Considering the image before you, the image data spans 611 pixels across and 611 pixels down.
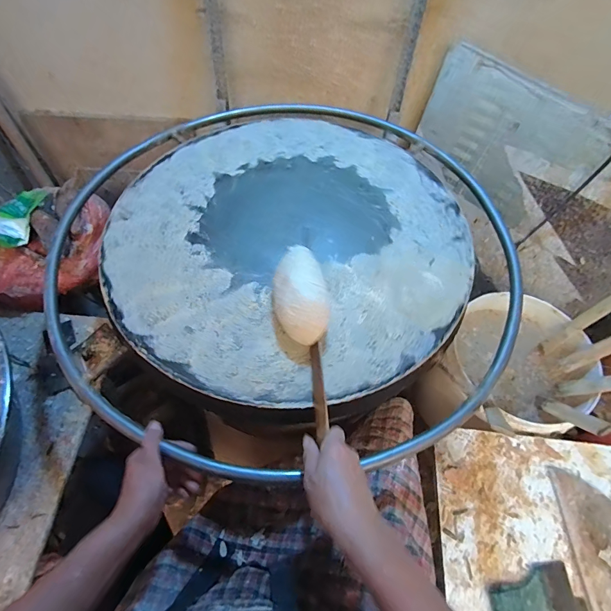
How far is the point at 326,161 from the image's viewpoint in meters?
0.74

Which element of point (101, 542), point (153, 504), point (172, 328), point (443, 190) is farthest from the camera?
point (443, 190)

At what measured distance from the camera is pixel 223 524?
1.916ft

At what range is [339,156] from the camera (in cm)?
74.3

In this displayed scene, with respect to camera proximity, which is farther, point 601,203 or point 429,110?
point 429,110

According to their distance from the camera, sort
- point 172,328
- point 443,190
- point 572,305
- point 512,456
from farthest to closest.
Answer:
point 572,305 > point 443,190 > point 512,456 > point 172,328

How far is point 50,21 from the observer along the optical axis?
34.22 inches

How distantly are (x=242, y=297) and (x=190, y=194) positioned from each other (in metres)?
0.26

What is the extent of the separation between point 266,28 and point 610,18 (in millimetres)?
743

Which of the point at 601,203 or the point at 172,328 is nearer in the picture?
the point at 172,328

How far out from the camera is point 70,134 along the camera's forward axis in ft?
3.45

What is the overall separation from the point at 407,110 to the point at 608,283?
0.63m

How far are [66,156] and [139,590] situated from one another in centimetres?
116.9

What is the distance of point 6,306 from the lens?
2.445 ft

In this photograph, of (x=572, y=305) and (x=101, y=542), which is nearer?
(x=101, y=542)

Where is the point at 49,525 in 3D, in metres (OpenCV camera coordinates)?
(-0.429, 0.368, 0.581)

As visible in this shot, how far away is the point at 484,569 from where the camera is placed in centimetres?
55.4

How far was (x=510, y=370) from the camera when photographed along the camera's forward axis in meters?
0.78

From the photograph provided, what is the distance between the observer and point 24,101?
38.19 inches

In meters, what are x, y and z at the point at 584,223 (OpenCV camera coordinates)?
(0.601, -0.177, 0.806)

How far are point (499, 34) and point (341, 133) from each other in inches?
16.70

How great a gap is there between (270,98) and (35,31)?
601 mm

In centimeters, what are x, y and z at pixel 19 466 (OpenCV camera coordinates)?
(-51.7, 29.0, 62.5)
